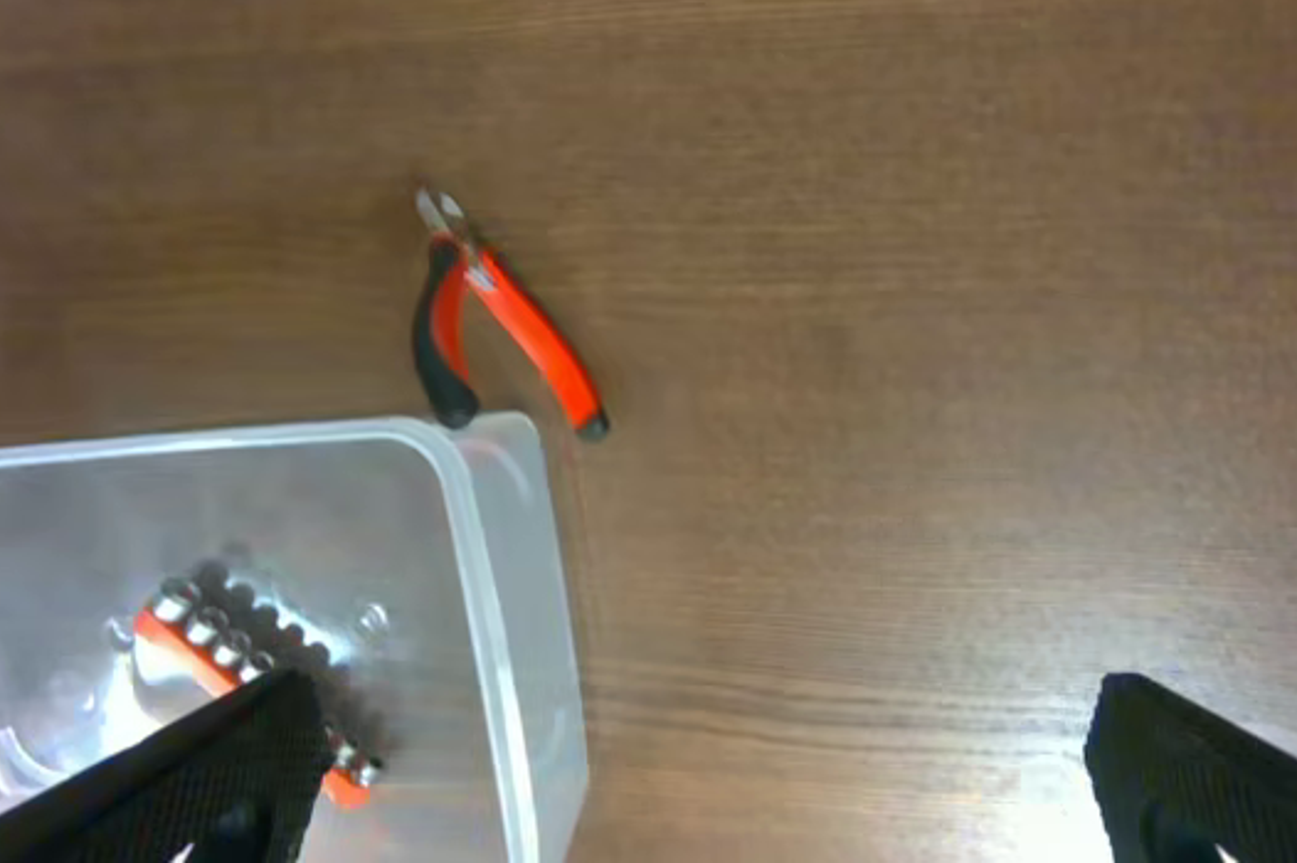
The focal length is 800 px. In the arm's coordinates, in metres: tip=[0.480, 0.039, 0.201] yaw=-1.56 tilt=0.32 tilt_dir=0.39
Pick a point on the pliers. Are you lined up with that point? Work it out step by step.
Pliers: pixel (467, 267)
Going straight down, the gripper lands at: (768, 437)
Offset right in the image ≈ -0.113 m
Offset up in the image ≈ 0.062 m
Image right, in the arm's axes = (cos(yaw), sin(yaw)) = (cos(-1.56), sin(-1.56)) = (0.011, -1.000)
Image up, in the arm's axes = (-sin(yaw), cos(yaw)) = (1.000, 0.011)
Move = offset right · image right + offset up · image up = -0.113 · (0.011, -1.000) + 0.062 · (1.000, 0.011) = (0.061, 0.114) m
Target = tip + move = (0.480, 0.039) + (0.061, 0.114) = (0.541, 0.153) m
Length of the move = √(0.061² + 0.114²) = 0.129 m
Lined up (within 0.02 m)? 0.129 ≥ 0.02, so no
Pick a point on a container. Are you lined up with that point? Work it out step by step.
Container: pixel (368, 526)
Going straight down, the gripper lands at: (768, 437)
Offset right in the image ≈ -0.162 m
Offset up in the image ≈ -0.042 m
Image right, in the arm's axes = (cos(yaw), sin(yaw)) = (cos(-1.56), sin(-1.56)) = (0.011, -1.000)
Image up, in the arm's axes = (-sin(yaw), cos(yaw)) = (1.000, 0.011)
Move = offset right · image right + offset up · image up = -0.162 · (0.011, -1.000) + (-0.042) · (1.000, 0.011) = (-0.044, 0.162) m
Target = tip + move = (0.480, 0.039) + (-0.044, 0.162) = (0.436, 0.201) m
Length of the move = √((-0.044)² + 0.162²) = 0.168 m
Lined up (within 0.02 m)? 0.168 ≥ 0.02, so no
